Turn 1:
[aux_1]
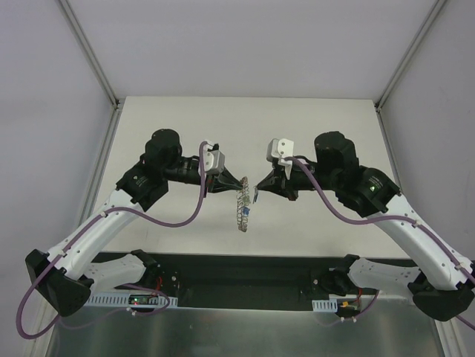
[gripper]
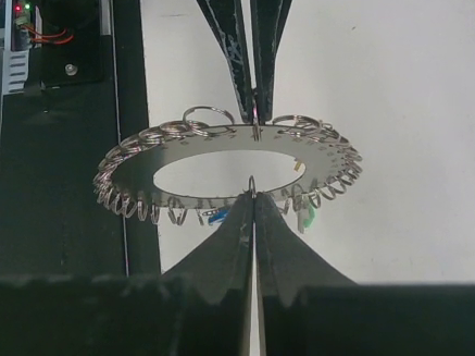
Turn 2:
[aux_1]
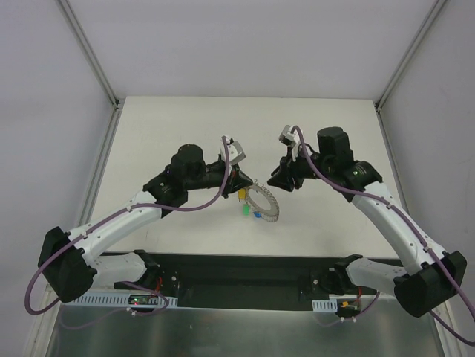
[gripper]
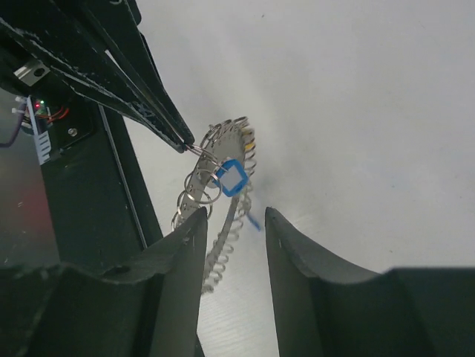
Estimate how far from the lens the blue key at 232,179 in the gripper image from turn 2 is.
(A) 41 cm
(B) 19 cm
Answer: B
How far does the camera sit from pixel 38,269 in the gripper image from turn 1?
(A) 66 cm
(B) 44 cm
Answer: B
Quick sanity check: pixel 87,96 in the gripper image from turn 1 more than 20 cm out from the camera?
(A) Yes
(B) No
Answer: A
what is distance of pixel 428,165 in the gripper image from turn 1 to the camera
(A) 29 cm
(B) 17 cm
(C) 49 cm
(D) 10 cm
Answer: C
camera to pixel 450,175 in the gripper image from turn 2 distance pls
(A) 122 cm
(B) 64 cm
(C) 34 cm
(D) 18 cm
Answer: C
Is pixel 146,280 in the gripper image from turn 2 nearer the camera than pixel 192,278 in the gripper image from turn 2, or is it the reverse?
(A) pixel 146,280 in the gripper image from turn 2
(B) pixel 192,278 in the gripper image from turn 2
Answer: A
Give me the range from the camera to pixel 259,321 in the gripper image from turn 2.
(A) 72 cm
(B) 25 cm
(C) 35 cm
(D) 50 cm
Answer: C
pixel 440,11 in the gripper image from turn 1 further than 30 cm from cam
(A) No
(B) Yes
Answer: B
